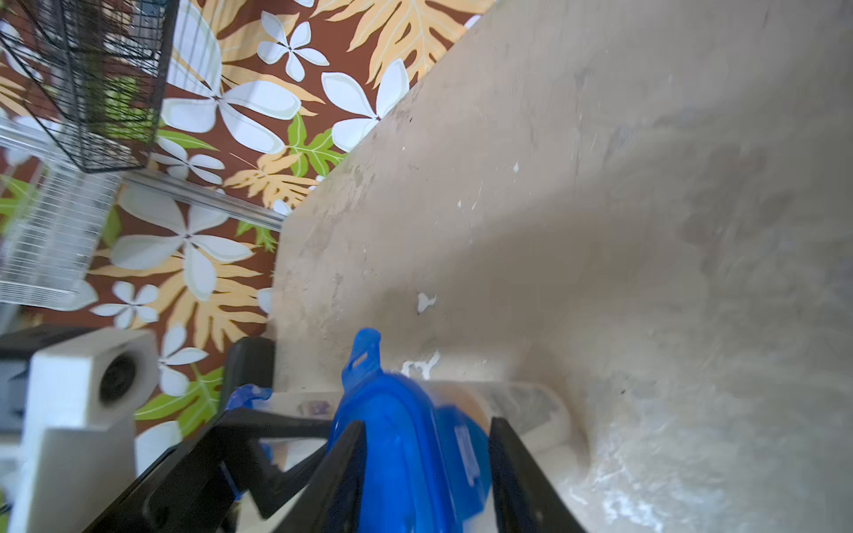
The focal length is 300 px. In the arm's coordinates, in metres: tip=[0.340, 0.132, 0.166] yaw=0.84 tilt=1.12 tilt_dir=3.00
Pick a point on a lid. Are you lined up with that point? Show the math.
Lid: pixel (407, 500)
Spot straight below the gripper: (616, 416)
Error right in the picture ≈ -0.025 m
Error up in the picture ≈ -0.023 m
Picture right, in the arm's axes = (cos(yaw), sin(yaw)) = (cos(0.84), sin(0.84)) = (0.667, 0.745)
Picture up, in the arm's axes = (-sin(yaw), cos(yaw)) = (-0.745, 0.667)
Move = error right × picture right + error up × picture up = -0.025 × (0.667, 0.745) + (-0.023) × (-0.745, 0.667) = (0.000, -0.034) m
Goal = tip + move = (0.340, 0.132) + (0.000, -0.034) = (0.340, 0.098) m
Distance to move = √(0.000² + (-0.034)²) = 0.034 m
Lined up (within 0.02 m)? 0.034 ≥ 0.02, so no
